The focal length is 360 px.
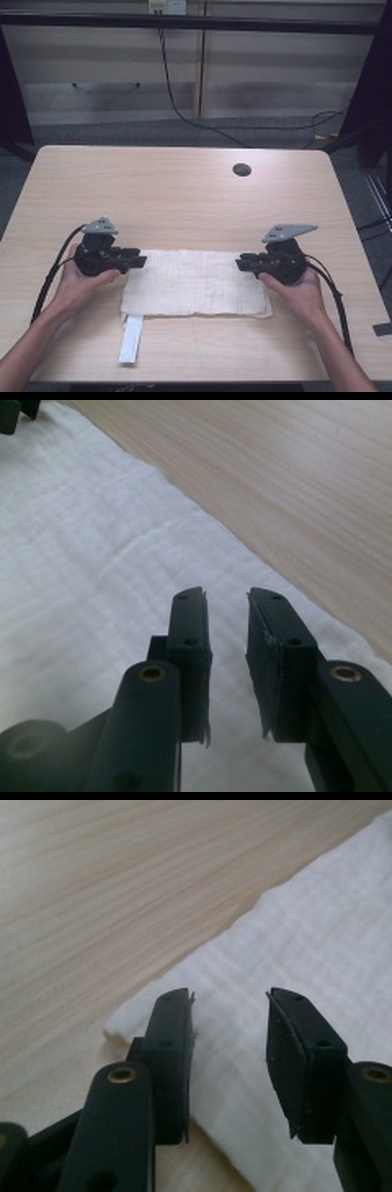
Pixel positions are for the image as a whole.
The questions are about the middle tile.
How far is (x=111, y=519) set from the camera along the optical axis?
194mm

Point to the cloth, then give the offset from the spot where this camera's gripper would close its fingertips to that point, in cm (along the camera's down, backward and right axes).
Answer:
(36, 547), offset (-3.2, -7.9, -9.5)

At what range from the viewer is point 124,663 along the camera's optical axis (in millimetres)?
146

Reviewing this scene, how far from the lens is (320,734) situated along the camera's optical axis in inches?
2.78

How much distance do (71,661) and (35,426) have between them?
0.20m

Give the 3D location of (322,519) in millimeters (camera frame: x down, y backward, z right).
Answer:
(-38, -178, 64)

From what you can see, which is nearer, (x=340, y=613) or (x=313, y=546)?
(x=340, y=613)

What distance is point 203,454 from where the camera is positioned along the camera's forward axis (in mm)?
220

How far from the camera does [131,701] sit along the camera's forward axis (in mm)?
61

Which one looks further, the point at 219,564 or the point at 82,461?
the point at 82,461

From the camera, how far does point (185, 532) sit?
18.3 centimetres

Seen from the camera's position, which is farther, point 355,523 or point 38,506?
point 38,506

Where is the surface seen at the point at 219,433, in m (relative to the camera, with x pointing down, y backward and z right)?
(-0.105, -0.229, 0.015)

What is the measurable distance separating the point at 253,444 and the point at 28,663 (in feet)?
0.58

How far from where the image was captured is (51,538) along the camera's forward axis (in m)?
0.19

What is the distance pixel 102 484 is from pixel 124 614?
0.10 meters

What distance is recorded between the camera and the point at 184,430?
0.24 metres

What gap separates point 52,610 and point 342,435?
192mm
